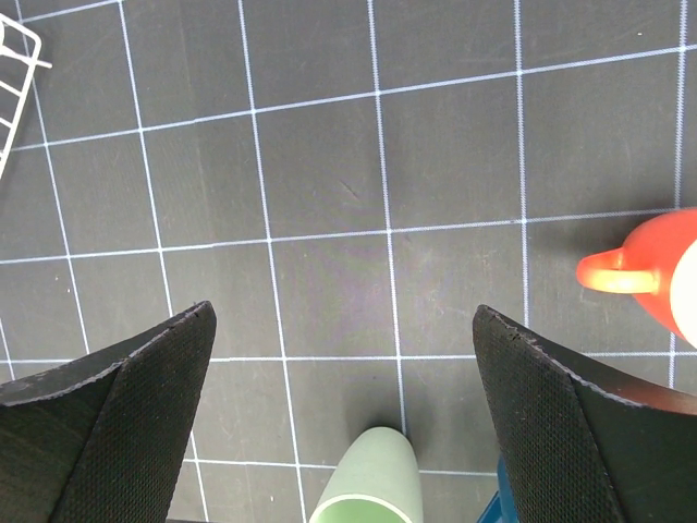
Question: Fingertips to the orange cup at [651, 267], what's the distance?
A. 0.065 m B. 0.111 m C. 0.192 m
Answer: C

Question: Which way is the pale green cup at [374, 487] from the gripper, left or right?
A. left B. right
Answer: B

